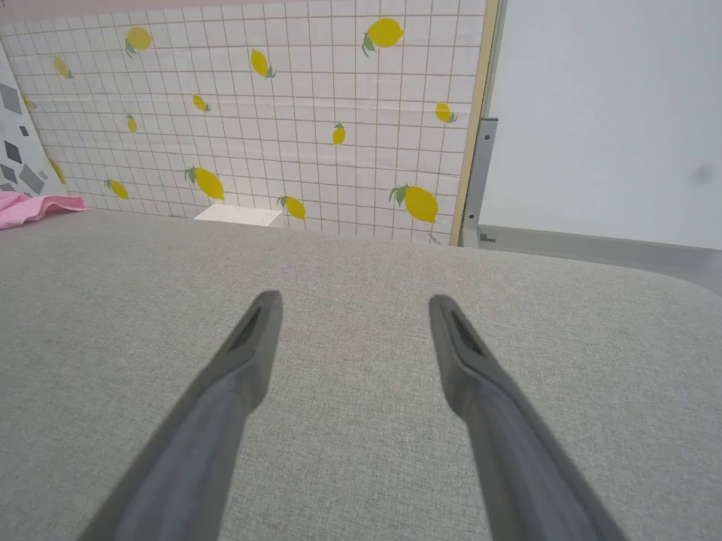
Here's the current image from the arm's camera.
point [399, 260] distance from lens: 372 millimetres
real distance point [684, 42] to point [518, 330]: 791 millimetres
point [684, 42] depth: 699 millimetres
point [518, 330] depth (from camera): 298 millimetres
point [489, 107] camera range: 836 millimetres
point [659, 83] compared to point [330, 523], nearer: Point [330, 523]
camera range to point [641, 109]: 774 millimetres
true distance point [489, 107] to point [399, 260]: 632 millimetres
